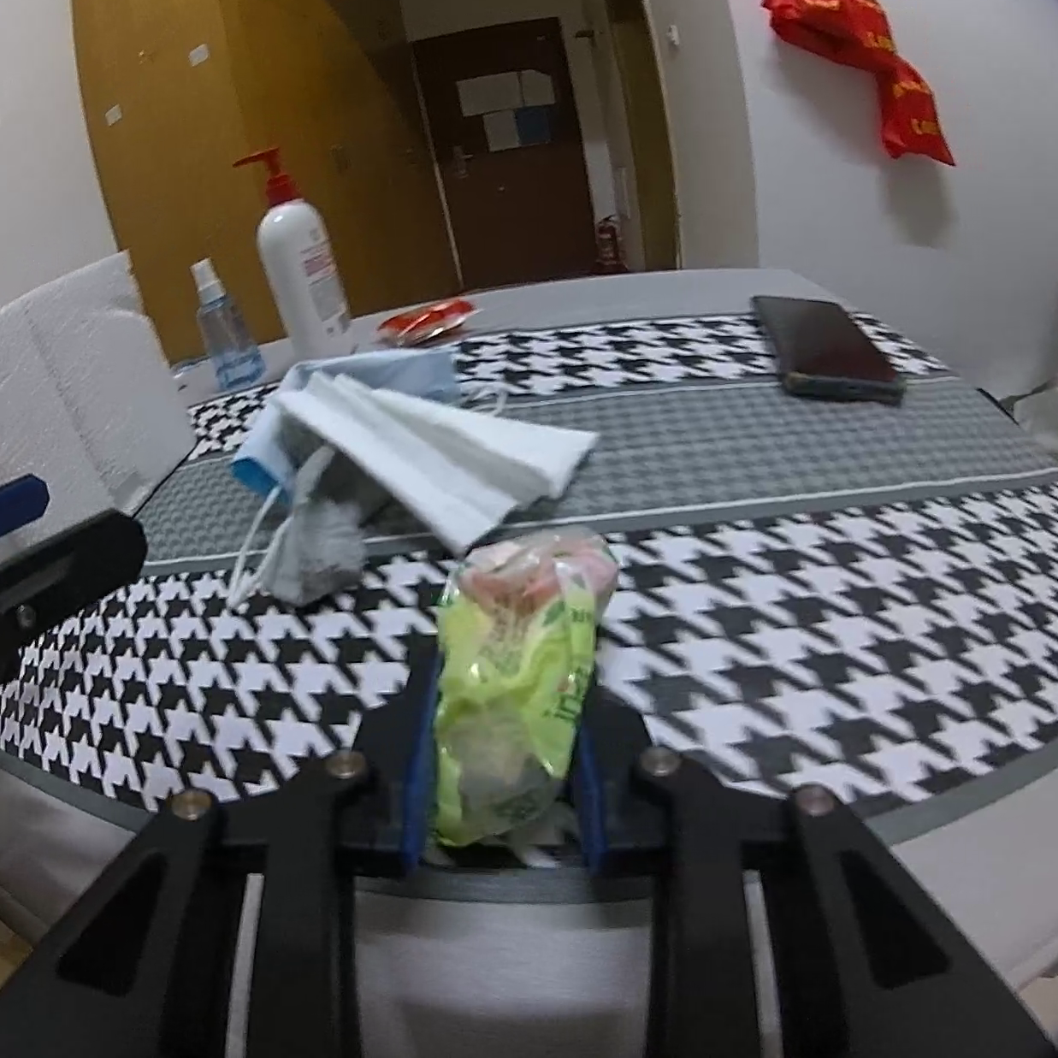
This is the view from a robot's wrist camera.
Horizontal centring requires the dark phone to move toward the left.
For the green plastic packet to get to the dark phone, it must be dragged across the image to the right.
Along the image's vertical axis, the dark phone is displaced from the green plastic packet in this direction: up.
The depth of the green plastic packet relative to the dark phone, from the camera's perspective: closer.
